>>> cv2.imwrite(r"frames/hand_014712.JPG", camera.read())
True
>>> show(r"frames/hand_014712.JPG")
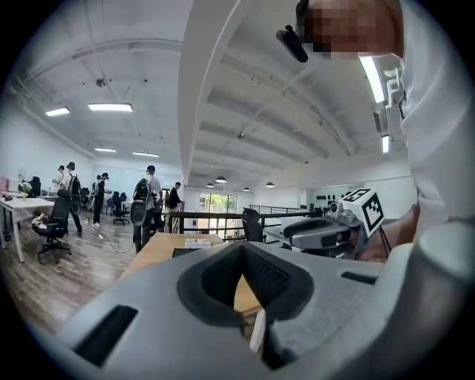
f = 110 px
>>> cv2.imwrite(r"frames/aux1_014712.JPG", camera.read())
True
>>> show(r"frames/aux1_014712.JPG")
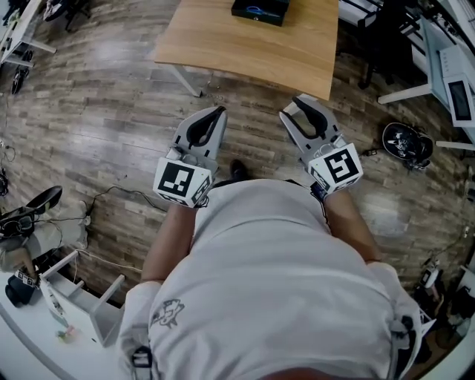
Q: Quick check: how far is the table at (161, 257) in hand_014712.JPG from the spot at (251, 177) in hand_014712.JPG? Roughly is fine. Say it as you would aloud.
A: Six hundred forty-four centimetres.
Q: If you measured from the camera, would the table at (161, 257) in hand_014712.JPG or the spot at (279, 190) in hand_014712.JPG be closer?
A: The table at (161, 257) in hand_014712.JPG.
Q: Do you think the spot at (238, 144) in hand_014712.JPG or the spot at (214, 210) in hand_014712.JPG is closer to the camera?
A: The spot at (238, 144) in hand_014712.JPG.
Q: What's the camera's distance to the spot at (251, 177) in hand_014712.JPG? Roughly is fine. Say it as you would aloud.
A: Six hundred eighty-five centimetres.
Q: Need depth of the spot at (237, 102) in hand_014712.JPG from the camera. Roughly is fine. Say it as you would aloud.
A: Two hundred fifty centimetres.
